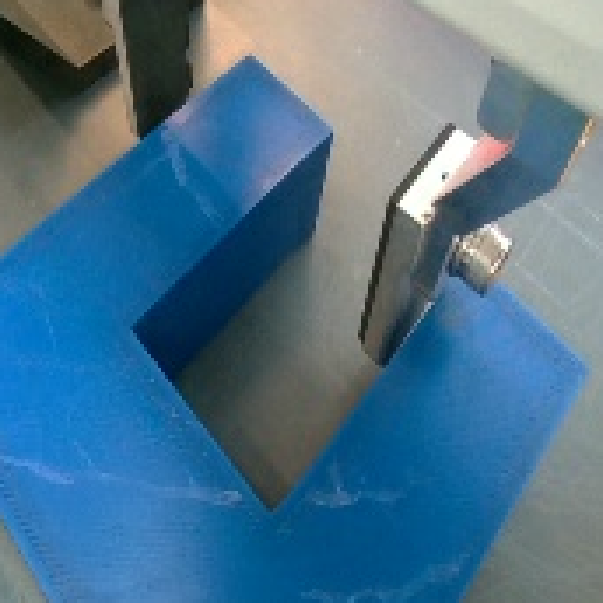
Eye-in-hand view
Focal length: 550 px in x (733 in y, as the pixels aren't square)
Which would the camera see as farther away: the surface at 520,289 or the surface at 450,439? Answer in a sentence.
The surface at 520,289 sits farther back.

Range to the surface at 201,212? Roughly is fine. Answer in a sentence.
That's 123mm.

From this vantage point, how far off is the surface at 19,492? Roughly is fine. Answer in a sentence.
It's 91mm away.

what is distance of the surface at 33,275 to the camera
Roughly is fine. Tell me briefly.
Roughly 110mm.

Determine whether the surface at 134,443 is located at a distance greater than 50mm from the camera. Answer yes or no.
yes

